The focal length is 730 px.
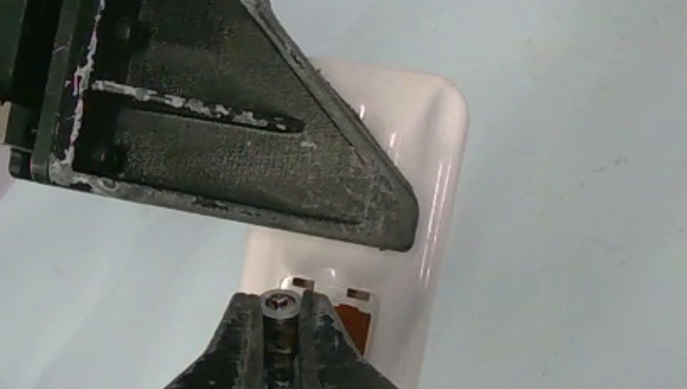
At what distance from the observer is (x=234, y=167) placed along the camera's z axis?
0.164 m

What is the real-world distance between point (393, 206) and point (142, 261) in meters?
0.448

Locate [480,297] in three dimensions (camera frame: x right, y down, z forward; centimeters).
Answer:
(8.4, 6.4, 45.4)

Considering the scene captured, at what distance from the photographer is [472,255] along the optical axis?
1.545 ft

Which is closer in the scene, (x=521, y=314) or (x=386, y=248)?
(x=386, y=248)

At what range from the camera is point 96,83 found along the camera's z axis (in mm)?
157

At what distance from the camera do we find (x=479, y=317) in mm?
448

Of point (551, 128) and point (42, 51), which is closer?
point (42, 51)

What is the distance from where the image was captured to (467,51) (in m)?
0.556

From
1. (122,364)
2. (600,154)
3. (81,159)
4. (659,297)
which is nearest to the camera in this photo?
(81,159)

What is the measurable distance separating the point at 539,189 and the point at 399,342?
32.9 cm

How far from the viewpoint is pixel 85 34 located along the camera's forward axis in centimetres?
15.6

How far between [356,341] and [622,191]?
1.089ft

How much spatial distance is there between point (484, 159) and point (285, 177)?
0.357 meters

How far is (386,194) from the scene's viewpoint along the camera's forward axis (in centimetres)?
16.3

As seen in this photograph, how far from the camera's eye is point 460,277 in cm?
46.6

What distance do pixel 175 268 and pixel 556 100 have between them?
304mm

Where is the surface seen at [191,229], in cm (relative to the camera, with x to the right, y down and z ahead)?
(-12.2, 2.8, 56.9)

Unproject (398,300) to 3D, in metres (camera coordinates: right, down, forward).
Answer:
(0.012, 0.025, 0.170)

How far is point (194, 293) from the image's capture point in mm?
537

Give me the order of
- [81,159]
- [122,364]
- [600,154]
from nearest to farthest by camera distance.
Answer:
[81,159], [600,154], [122,364]

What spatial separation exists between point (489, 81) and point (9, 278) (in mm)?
441

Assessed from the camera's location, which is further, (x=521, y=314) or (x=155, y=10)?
(x=521, y=314)
